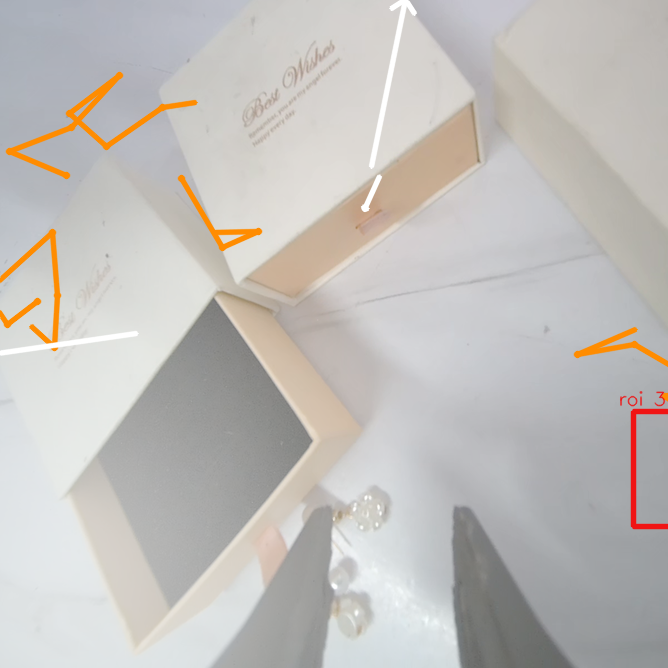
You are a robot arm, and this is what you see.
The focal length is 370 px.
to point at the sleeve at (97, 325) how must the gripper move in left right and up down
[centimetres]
11.0 left, 2.5 up
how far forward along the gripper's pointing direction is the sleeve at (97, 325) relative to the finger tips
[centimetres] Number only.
6.1
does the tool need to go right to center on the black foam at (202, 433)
No.
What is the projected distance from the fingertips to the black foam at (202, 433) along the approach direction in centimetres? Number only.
4.5
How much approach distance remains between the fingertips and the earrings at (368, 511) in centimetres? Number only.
2.8
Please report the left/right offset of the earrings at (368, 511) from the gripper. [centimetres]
0.8 left
